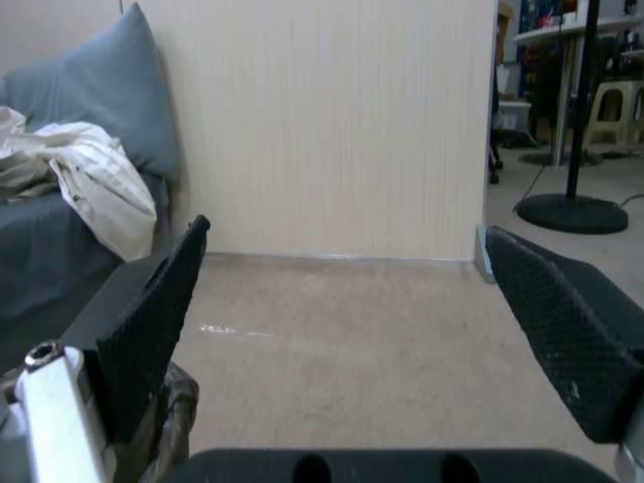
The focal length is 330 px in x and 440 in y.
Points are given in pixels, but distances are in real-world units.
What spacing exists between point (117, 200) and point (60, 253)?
0.186 m

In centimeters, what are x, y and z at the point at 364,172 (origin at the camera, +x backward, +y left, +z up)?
(-112.4, -14.2, 17.5)

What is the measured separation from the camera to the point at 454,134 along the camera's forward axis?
1045mm

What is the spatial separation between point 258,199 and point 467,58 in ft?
2.551

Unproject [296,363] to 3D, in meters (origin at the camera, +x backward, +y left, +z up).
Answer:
(-0.755, 0.060, -0.213)

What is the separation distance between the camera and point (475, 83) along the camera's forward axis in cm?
100.2

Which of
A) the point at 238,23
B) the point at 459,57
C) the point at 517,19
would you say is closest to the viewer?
the point at 459,57

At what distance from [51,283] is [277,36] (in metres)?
0.835

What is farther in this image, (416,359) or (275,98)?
(275,98)

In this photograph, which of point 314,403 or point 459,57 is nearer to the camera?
point 314,403

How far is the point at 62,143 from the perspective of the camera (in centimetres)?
101.4

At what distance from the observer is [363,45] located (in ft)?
3.399

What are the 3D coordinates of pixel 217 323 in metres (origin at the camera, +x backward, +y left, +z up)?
(-0.910, 0.293, -0.173)

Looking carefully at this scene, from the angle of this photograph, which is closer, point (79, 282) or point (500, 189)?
point (79, 282)

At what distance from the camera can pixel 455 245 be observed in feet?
3.680

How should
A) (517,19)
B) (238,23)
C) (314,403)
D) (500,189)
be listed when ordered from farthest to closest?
1. (517,19)
2. (500,189)
3. (238,23)
4. (314,403)

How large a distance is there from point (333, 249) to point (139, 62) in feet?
2.660

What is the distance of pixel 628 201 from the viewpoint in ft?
5.124

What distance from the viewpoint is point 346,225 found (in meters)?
1.180

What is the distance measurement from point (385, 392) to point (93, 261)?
845 millimetres

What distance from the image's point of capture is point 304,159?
115.4cm

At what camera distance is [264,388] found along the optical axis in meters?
0.693

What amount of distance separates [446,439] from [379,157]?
713mm
